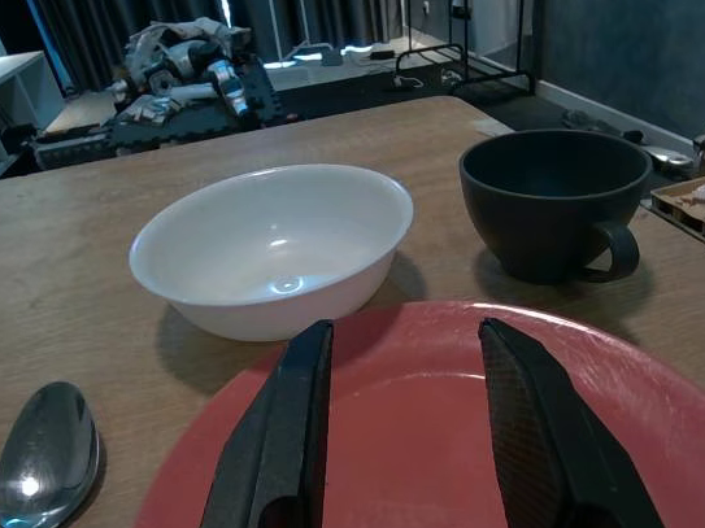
From the lens, the surface at (175, 409) is about 25.3 cm away.
Relative to the camera, the surface at (335, 297) sits at a depth of 24.8 cm.
The 3D distance between the surface at (175, 409) and the surface at (252, 275) comes to 10.1 cm.
The distance of the surface at (48, 459) from the surface at (335, 297) is about 13.8 cm.
The estimated depth of the surface at (187, 335) from the camera is 30.0 cm.
The surface at (48, 459) appears at a camera distance of 21.6 cm.
Given the surface at (468, 387) and the surface at (252, 275), the farther one from the lens is the surface at (252, 275).
